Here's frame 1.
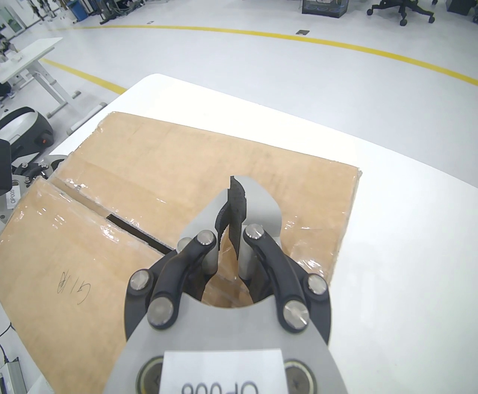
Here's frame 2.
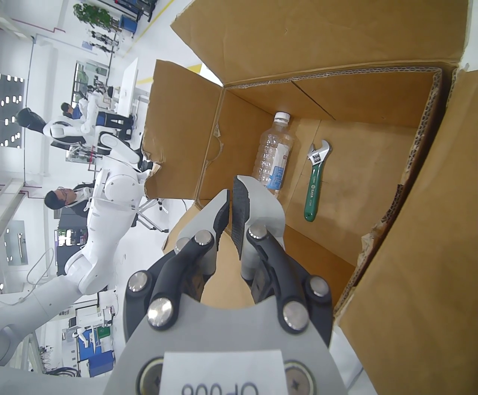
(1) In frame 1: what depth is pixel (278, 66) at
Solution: 153.7 centimeters
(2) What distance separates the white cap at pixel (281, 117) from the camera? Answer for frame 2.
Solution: 37.1 centimeters
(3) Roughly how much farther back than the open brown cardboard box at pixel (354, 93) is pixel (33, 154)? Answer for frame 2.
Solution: 571.0 centimeters
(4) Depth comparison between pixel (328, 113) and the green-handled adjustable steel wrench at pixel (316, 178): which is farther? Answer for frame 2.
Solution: the green-handled adjustable steel wrench at pixel (316, 178)
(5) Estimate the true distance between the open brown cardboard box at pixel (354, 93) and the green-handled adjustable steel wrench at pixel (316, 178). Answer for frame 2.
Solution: 16.3 centimeters
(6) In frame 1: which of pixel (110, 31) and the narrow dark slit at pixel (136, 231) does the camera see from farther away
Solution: pixel (110, 31)
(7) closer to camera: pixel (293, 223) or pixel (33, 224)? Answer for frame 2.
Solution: pixel (293, 223)
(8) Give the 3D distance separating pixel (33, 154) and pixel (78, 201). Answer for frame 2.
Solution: 698.6 centimeters
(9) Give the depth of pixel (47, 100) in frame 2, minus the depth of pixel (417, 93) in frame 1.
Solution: 467.4 centimeters
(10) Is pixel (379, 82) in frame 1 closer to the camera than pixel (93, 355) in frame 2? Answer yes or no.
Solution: yes
